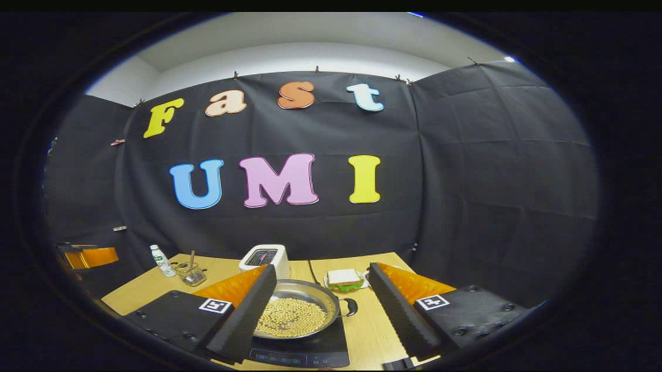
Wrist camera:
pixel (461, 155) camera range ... 69.6 centimeters.
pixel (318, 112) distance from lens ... 89.0 centimeters.
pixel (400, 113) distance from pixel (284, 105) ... 68.8 centimeters.
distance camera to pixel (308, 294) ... 41.4 centimeters.
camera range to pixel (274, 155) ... 86.7 centimeters.
